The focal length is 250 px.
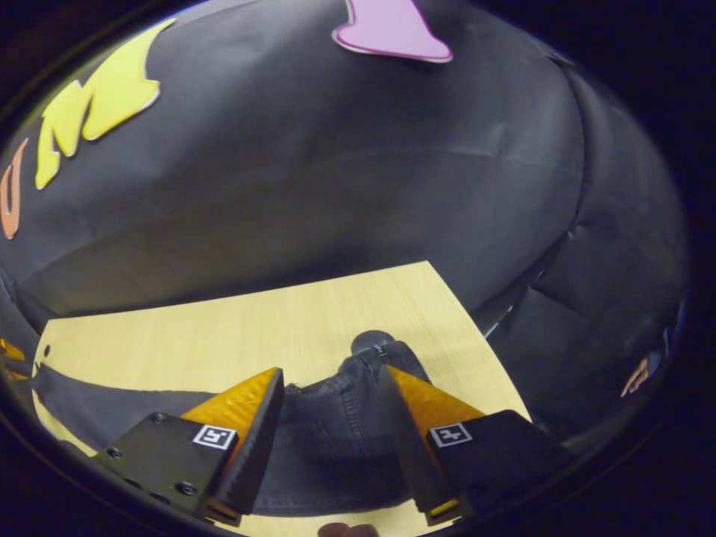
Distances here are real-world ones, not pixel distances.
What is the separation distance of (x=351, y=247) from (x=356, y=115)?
21.9cm

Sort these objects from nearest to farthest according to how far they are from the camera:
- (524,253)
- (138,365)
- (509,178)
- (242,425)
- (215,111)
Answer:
(242,425) → (215,111) → (138,365) → (509,178) → (524,253)

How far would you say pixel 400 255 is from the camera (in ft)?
1.317

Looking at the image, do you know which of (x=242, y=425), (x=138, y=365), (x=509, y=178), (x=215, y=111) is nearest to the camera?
(x=242, y=425)

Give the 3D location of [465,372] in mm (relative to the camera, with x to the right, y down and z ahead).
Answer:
(122, 127, 223)

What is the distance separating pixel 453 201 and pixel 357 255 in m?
0.186

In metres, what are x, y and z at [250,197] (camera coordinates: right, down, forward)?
(-0.133, -0.103, 0.267)

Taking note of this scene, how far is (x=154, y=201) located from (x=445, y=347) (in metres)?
0.425

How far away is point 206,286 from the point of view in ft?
1.105

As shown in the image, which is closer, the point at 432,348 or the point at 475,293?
the point at 432,348

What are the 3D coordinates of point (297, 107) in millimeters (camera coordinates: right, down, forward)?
(-62, -209, 207)

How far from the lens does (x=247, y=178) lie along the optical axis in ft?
0.816

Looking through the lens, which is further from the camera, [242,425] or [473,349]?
[473,349]

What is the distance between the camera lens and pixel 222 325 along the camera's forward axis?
288 millimetres

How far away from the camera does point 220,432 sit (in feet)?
0.183

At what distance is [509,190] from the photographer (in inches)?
13.48

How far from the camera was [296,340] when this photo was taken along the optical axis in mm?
271

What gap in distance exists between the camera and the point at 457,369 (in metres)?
0.227

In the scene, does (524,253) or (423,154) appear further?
(524,253)

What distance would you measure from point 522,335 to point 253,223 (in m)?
0.757

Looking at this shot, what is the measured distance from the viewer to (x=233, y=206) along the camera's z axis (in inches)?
10.53

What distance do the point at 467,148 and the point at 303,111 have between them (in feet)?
0.783
